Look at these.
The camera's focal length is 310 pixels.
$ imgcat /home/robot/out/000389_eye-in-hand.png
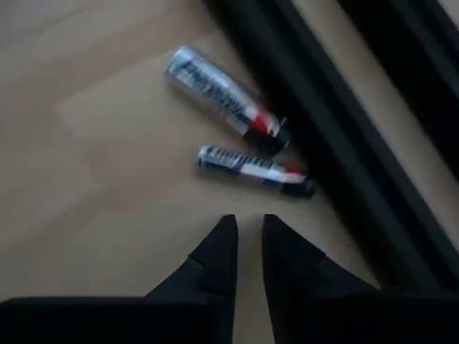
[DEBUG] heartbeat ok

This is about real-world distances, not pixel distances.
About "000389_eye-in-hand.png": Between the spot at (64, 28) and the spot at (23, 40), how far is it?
1.6cm
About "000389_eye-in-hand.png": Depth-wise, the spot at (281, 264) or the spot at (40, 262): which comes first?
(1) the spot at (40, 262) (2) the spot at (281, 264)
2
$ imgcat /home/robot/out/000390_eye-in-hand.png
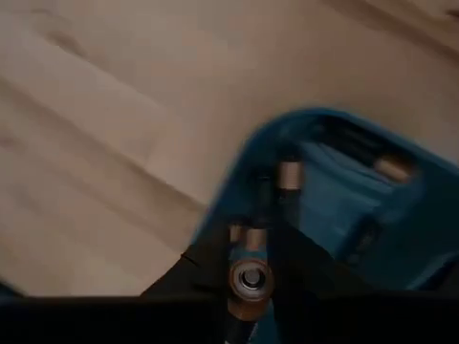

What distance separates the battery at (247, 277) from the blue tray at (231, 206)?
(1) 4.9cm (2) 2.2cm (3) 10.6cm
3
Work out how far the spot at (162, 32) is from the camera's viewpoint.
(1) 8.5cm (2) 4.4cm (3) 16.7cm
3
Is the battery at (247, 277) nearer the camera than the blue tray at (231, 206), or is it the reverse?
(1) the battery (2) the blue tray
1
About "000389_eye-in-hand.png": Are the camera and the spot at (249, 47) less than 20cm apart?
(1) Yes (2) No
1
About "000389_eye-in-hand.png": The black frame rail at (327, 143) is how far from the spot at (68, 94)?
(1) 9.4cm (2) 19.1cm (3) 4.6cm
1
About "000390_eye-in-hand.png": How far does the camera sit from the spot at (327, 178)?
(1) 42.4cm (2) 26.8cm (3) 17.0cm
3
